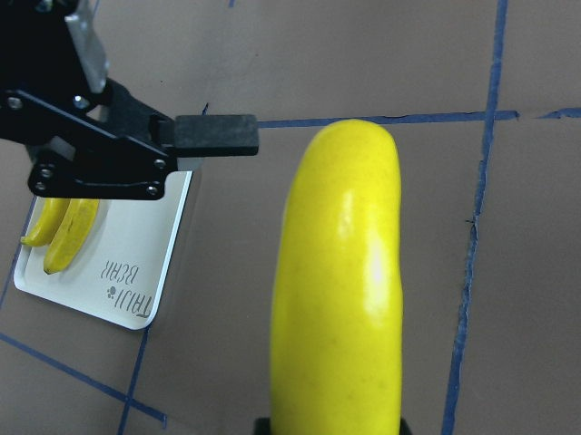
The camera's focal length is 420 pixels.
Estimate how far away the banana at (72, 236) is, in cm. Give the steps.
Real size ≈ 4.5 cm
Endpoints: (58, 230), (84, 241)
Size in the image = √((84 - 58)² + (241 - 230)²) = 28 px
Distance from the camera = focal length · real size / size in the image = 420 · 4.5 / 28 = 67.5 cm
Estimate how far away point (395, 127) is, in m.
0.47
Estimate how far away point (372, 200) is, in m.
0.13
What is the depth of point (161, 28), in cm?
75.4
